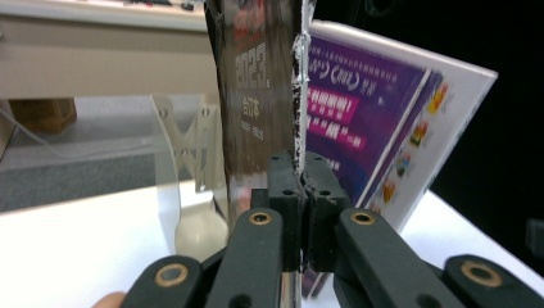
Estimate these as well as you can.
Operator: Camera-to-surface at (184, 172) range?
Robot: 0.37 m.
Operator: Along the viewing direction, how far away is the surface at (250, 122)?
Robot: 0.18 m.
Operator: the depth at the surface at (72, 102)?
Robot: 1.72 m.
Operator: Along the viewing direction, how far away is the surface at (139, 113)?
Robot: 1.96 m.
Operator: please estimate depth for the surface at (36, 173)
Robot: 1.30 m.
